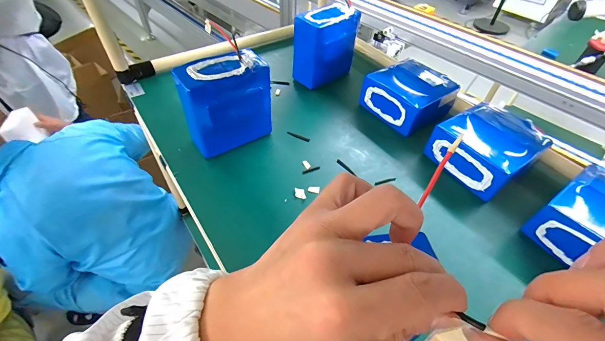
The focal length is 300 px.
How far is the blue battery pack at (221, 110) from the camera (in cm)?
55.2
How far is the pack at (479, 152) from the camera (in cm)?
54.5
